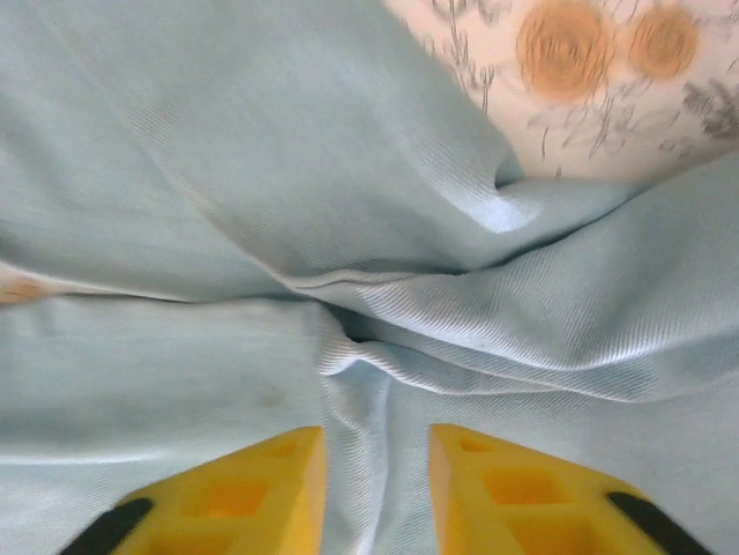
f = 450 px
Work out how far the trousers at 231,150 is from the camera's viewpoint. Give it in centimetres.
Its depth is about 17.4 centimetres.
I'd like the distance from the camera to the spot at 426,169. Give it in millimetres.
It's roughly 181 millimetres from the lens.
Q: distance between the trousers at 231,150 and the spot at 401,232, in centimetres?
My estimate is 7.4 centimetres.
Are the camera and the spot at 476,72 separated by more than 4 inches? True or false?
true
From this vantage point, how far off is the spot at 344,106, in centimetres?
It's roughly 17.4 centimetres from the lens.
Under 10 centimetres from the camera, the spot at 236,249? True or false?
false
